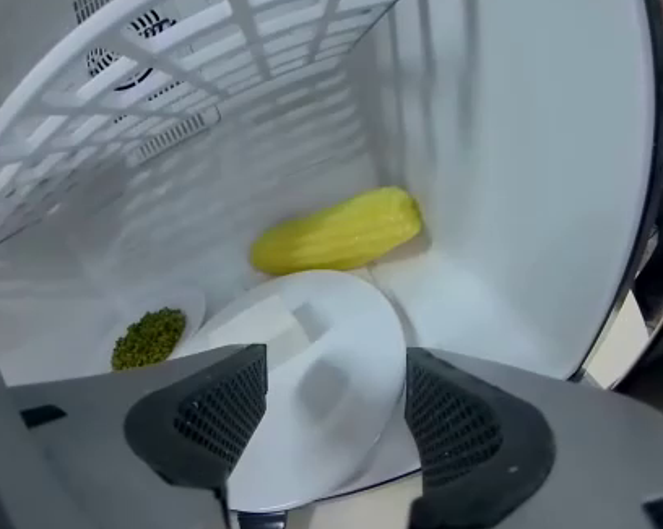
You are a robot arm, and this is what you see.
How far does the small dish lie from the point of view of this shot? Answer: The small dish sits 7.3 inches from the camera.
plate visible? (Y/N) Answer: Y
